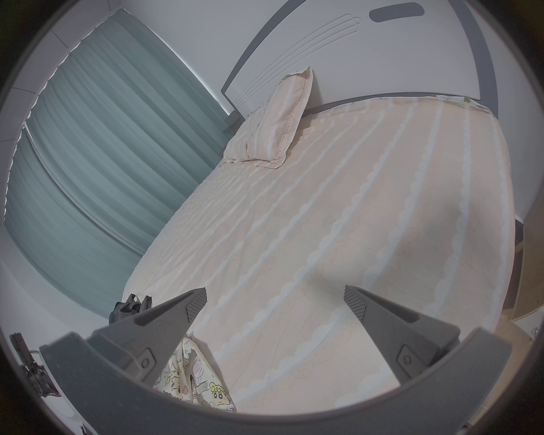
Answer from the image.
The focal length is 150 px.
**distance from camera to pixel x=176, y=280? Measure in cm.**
It's roughly 39.1 cm from the lens.

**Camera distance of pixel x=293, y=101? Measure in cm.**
That's 44.0 cm.

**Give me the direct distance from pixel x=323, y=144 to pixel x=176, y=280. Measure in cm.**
~59.4 cm

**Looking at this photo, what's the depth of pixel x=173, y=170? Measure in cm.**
I'd estimate 124.1 cm.

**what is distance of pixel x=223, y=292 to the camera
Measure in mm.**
Pixel x=223, y=292 sits about 256 mm away.

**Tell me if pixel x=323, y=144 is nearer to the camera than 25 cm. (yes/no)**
No

